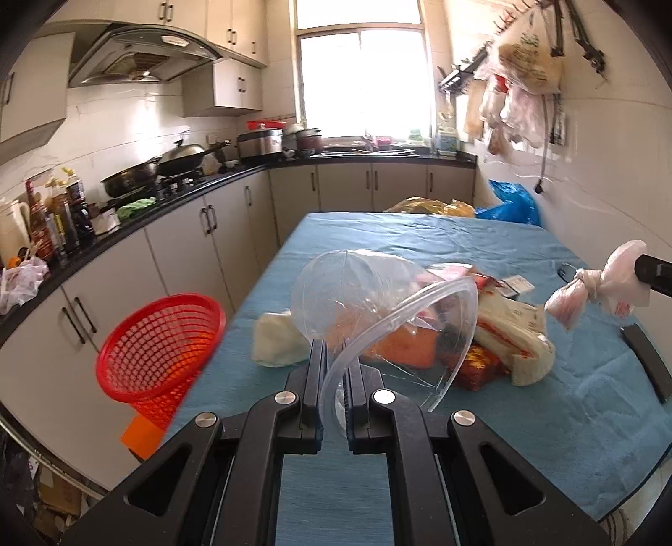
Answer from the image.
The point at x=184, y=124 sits 54 in from the camera.
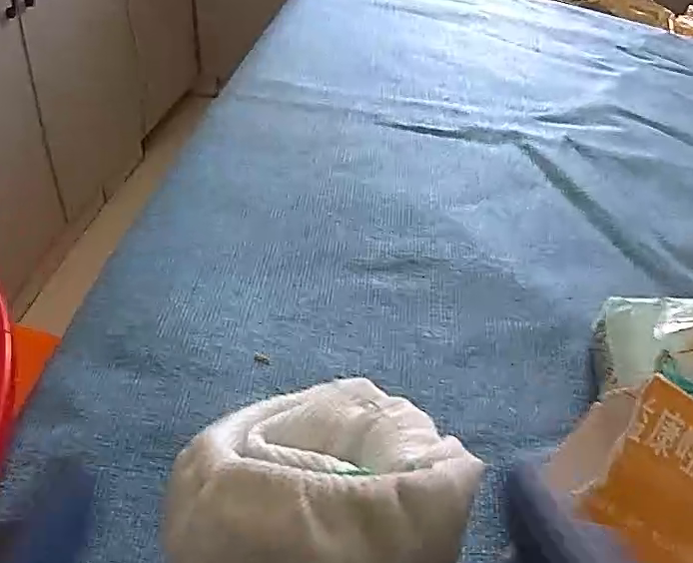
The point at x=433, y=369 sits 7 in from the camera.
